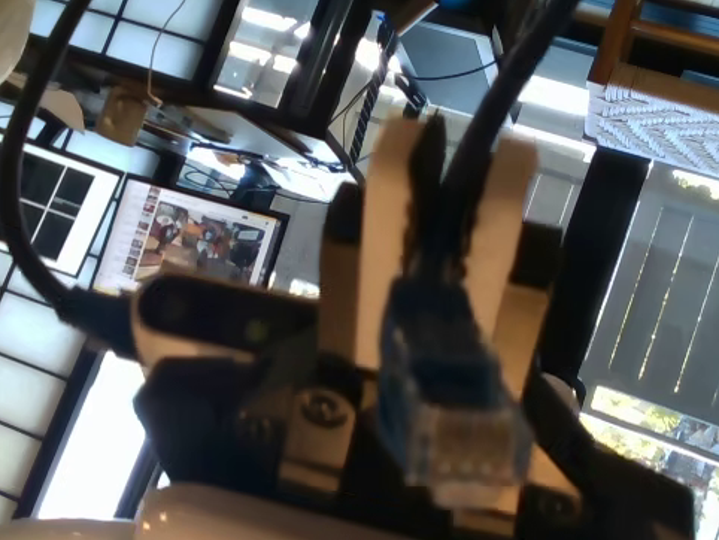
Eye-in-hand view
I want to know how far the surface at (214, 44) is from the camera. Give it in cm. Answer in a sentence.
The camera is separated from the surface at (214, 44) by 248.2 cm.
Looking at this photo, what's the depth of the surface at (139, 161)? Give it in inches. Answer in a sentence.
The distance between the lens and the surface at (139, 161) is 94.3 in.
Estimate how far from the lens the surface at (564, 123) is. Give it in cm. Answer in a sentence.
The distance from the camera to the surface at (564, 123) is 291.1 cm.
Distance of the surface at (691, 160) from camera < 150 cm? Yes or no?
No.
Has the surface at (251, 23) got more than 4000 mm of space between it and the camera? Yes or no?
No.
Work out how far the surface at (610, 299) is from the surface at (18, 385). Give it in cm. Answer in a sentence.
A straight line from the surface at (610, 299) to the surface at (18, 385) would be 174.0 cm long.
